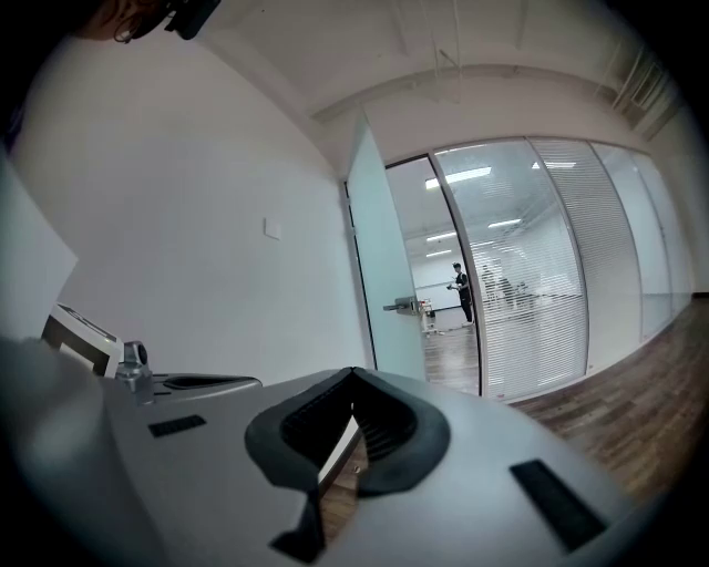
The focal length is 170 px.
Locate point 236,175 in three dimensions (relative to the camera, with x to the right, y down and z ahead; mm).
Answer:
(-495, -458, 540)

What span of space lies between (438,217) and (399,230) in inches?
40.02

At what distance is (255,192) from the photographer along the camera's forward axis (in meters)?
0.632

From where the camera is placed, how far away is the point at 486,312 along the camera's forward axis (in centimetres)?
108.1

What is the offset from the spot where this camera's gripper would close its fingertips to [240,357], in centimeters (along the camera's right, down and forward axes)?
(-38.0, 19.4, 37.2)

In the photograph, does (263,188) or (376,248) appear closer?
(263,188)

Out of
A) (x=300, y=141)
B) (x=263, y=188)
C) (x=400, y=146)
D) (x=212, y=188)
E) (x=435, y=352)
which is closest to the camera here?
(x=212, y=188)

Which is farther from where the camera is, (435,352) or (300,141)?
(435,352)

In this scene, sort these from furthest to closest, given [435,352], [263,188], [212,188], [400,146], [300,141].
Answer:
[435,352] > [400,146] > [300,141] > [263,188] > [212,188]

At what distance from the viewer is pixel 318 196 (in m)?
1.152

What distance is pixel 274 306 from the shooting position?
66.2 centimetres

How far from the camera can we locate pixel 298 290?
0.822 meters

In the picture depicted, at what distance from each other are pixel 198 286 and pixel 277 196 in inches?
23.26

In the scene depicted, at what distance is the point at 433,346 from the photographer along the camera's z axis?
255.0cm

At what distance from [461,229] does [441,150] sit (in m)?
0.852

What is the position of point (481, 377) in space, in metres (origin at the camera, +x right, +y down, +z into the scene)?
(1.021, 0.746, 1.056)

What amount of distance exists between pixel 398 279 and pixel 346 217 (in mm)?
1055

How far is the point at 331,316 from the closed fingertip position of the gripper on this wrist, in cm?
99.0

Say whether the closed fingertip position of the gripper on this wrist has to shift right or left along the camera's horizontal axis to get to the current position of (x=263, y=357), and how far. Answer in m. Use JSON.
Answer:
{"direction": "left", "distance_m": 0.341}

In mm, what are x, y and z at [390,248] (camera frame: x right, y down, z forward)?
(171, -173, 778)

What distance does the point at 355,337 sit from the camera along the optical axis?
133.7 centimetres

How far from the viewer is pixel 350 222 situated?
1555mm

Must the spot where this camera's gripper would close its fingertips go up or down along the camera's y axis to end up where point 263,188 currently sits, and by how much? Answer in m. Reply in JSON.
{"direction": "up", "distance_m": 0.512}

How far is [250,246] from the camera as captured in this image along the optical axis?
0.595m

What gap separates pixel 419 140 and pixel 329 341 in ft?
6.192

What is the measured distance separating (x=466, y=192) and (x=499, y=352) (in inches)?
52.74

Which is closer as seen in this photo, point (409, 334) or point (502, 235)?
point (409, 334)
